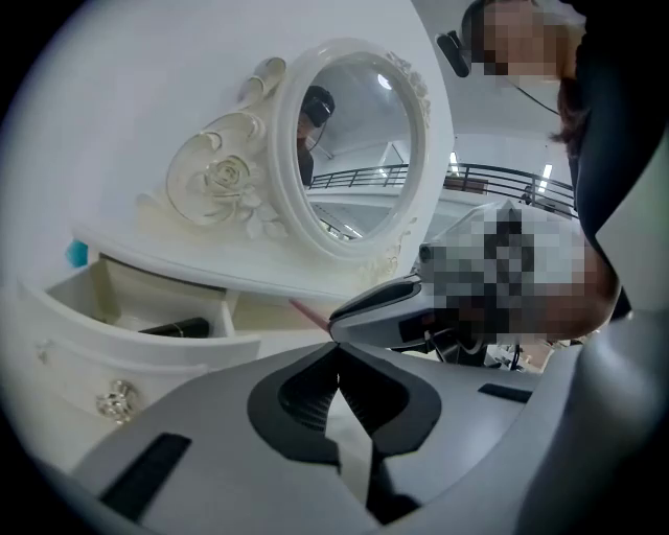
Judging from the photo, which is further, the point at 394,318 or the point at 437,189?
the point at 437,189

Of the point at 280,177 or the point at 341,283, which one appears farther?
the point at 341,283

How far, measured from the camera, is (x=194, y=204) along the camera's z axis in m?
0.17

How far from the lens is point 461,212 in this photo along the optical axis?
2079mm

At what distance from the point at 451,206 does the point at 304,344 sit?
303.5 centimetres

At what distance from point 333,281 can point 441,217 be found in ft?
9.82

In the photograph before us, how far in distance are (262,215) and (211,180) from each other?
0.320ft

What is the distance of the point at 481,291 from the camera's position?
0.09m

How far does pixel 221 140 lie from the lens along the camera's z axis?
16.1cm

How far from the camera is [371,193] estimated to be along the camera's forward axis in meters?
3.41

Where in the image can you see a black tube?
(179, 329)

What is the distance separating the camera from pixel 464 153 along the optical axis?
8.693 feet

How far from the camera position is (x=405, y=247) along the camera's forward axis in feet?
1.90

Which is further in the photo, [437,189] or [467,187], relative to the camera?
[467,187]

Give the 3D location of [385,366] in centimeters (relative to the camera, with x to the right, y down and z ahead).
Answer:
(2.5, 5.0, 7.0)

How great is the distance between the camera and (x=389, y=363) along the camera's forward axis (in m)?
0.07

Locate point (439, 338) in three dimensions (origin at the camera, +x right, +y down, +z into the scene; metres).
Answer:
(0.092, 0.063, 0.118)
